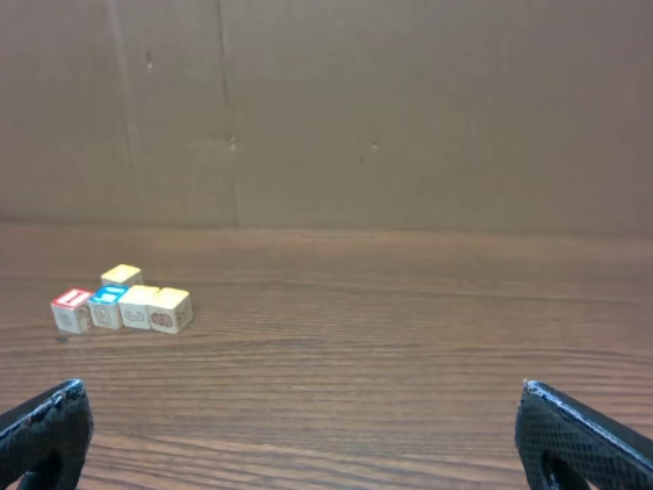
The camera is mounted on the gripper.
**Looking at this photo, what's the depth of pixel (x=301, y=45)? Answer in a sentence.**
It's 53.3 cm away.

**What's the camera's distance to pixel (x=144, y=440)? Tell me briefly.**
Roughly 30.5 cm.

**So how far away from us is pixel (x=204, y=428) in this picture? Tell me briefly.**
Close to 31.6 cm.

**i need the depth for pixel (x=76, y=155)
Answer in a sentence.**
It's about 61.3 cm away.

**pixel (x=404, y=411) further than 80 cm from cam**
no

